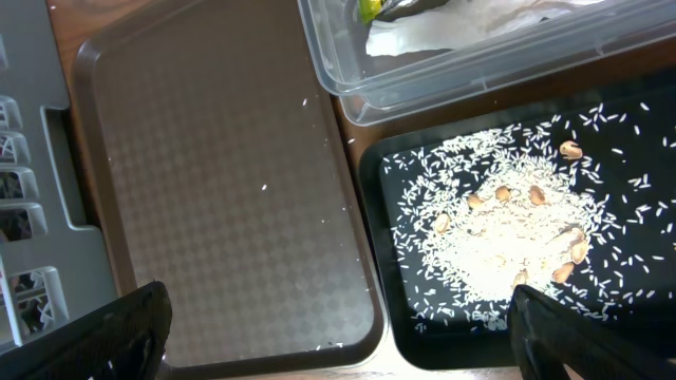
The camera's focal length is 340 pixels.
In this wrist-cam shot, is the dark brown serving tray at (228,209) on the left or the right side of the fingers?
=> Left
Robot, how far are your fingertips from the black tray at (449,347)? (Unit: cm)
=> 24.4 cm
Would moving the gripper 40 cm in its pointing direction leave it still before the dark brown serving tray at (228,209)? Return a boolean.
=> False
